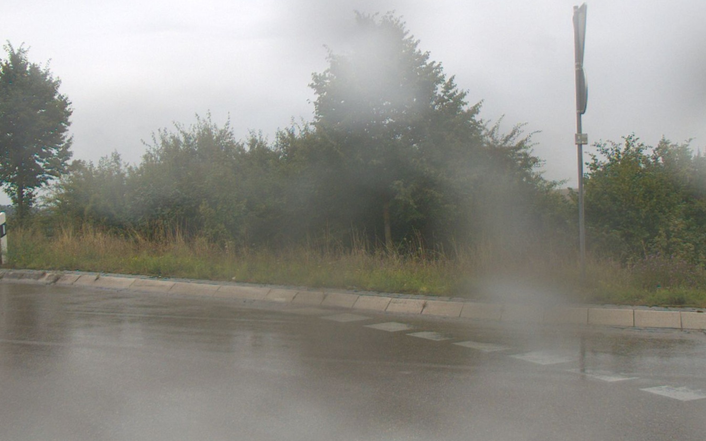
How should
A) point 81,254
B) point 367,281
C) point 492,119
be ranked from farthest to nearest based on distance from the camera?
1. point 492,119
2. point 81,254
3. point 367,281

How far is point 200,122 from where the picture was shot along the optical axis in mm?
25511

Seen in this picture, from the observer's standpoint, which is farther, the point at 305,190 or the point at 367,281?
the point at 305,190

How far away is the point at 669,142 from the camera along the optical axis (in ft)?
91.7

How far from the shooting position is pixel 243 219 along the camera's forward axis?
20628 millimetres

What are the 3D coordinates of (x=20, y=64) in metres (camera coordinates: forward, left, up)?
(26.27, 10.49, 4.68)

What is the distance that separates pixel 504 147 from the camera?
22.2m

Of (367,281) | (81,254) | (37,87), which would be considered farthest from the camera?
(37,87)

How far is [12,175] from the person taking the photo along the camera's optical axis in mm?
26652

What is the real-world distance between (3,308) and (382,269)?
8.60 metres

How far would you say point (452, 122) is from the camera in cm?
1910

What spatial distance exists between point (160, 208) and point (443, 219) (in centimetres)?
757

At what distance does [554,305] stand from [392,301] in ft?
6.74

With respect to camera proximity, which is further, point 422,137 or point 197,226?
point 197,226

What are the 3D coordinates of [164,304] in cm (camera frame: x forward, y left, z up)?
(1477, 328, -139)

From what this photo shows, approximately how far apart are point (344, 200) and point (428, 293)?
8418 mm

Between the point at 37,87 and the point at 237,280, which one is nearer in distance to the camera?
the point at 237,280

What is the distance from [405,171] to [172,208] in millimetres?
6747

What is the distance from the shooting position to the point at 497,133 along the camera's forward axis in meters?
23.4

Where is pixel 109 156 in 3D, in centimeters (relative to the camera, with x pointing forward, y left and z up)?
(2397, 694, 174)

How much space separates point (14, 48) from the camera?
2618 cm

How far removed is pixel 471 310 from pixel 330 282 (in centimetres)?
258

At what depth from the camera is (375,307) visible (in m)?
11.4
